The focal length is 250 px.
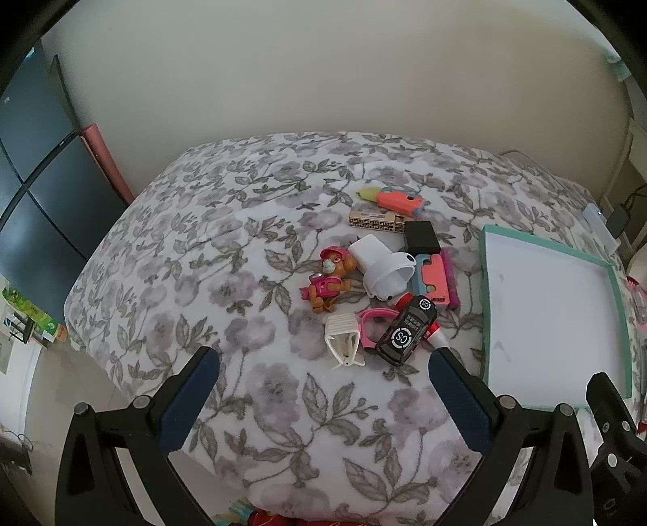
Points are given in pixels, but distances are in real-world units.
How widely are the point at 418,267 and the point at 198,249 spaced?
34.0cm

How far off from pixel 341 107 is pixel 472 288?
1.705 ft

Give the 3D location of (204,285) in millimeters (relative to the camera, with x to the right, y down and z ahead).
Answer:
(-172, 11, 335)

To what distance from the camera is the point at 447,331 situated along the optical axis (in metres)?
0.24

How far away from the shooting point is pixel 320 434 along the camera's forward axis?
0.680 ft

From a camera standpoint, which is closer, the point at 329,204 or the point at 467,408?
the point at 467,408

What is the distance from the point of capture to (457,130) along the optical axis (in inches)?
17.61

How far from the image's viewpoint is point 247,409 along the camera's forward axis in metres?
0.23

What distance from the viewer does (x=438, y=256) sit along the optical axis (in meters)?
0.28

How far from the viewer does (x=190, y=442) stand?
0.21 m

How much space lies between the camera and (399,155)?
1.448 ft

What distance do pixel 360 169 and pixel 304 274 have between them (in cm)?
23.7

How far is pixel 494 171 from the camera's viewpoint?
382 mm

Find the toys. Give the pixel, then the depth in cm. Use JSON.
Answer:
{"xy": [384, 283], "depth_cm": 27.7}

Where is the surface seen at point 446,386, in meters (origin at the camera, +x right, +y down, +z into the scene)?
(0.052, 0.046, 0.089)

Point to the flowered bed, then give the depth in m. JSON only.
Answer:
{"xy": [242, 251], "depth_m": 0.359}

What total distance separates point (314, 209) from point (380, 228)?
0.367 feet

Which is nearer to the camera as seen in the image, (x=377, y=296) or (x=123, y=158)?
(x=377, y=296)

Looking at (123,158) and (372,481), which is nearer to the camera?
(372,481)
